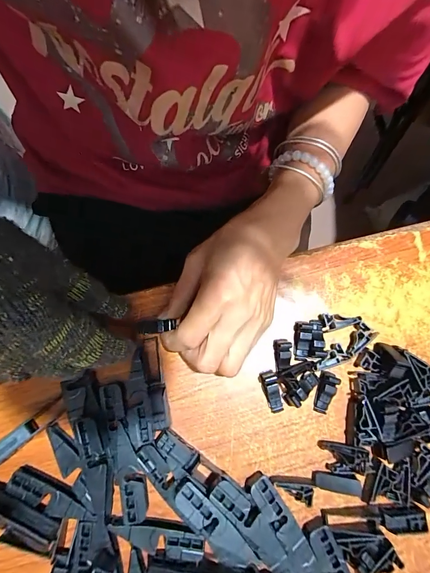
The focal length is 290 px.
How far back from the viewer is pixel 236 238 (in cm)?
19.9

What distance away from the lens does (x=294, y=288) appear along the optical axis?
0.798 feet

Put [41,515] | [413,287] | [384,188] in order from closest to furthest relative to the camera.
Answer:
[41,515], [413,287], [384,188]

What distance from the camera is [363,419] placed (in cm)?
20.5

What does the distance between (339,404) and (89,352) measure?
186 mm

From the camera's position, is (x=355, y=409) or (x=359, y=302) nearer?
(x=355, y=409)

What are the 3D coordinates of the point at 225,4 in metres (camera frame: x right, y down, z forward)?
(0.005, -0.146, 0.150)

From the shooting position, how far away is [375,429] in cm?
20.1

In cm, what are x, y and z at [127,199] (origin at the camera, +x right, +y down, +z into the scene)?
(-9.9, -9.8, 32.9)

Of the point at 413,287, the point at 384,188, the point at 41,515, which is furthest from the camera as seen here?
the point at 384,188

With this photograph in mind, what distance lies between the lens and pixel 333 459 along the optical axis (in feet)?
0.70

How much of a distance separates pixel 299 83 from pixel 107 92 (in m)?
0.15

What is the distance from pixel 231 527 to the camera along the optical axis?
186mm

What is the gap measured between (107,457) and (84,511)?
3.6cm

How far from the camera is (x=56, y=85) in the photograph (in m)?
0.23

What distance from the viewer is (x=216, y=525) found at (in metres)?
0.18

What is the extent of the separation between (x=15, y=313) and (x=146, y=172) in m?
0.20

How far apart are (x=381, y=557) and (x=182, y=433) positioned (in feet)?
0.51

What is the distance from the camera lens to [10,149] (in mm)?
424

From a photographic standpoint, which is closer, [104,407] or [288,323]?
[104,407]

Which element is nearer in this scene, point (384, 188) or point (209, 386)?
point (209, 386)

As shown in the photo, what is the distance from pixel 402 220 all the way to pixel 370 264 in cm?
38.0

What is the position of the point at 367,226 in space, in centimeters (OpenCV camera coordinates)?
(44.8, -17.7, 85.3)
